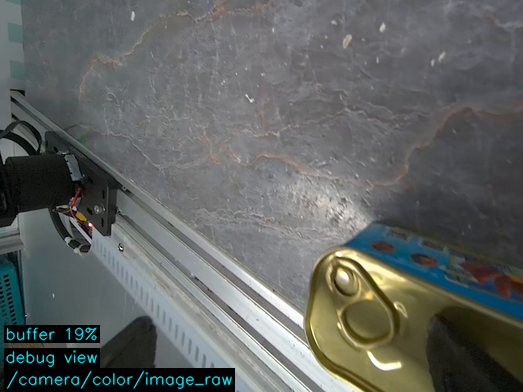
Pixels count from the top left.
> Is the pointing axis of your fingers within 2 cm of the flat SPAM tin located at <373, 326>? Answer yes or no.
No
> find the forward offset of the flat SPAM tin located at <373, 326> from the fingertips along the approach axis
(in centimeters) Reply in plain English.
0.9 cm.
